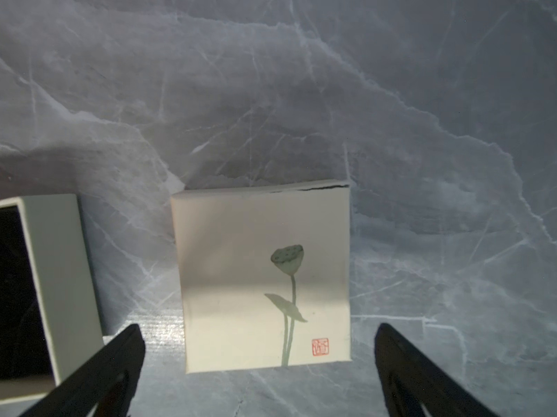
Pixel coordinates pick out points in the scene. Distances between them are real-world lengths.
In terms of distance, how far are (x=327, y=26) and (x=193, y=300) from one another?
6.07 inches

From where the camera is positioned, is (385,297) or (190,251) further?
(385,297)

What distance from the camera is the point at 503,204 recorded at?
0.508 ft

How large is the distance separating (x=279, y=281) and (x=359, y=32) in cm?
13.4

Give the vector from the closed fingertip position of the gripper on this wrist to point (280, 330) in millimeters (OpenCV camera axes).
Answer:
(8, 10, 26)

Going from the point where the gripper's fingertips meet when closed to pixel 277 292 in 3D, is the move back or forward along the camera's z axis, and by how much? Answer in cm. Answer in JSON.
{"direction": "forward", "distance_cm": 2.3}

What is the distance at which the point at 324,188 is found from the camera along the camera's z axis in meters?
0.116

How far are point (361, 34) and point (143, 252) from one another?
0.169 m

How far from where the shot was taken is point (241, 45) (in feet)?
0.410

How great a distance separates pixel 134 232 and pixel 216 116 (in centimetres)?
7.7

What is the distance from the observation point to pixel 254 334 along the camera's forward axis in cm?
12.1

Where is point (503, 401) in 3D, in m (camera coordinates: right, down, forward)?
(0.147, 0.119, 0.171)

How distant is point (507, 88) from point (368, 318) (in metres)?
0.151

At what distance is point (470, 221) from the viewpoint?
0.504ft

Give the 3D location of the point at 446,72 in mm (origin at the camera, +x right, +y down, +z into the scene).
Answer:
(95, -73, 141)

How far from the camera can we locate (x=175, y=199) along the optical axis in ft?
0.356

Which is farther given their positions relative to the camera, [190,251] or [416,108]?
[416,108]

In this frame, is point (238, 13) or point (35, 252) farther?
point (238, 13)

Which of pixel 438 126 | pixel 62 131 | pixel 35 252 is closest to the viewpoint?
pixel 35 252

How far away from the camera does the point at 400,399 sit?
8.6 cm

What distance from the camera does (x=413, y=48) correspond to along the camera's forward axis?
0.137 m

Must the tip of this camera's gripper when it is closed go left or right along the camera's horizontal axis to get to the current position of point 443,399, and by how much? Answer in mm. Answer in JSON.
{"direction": "right", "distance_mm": 51}

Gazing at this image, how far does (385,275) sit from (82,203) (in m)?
0.182

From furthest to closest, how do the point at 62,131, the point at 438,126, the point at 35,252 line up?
1. the point at 438,126
2. the point at 62,131
3. the point at 35,252

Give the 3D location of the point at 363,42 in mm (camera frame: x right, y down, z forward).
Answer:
(47, -86, 133)

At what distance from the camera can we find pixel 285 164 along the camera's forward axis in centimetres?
13.5

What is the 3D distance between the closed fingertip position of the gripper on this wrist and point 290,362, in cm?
4.3
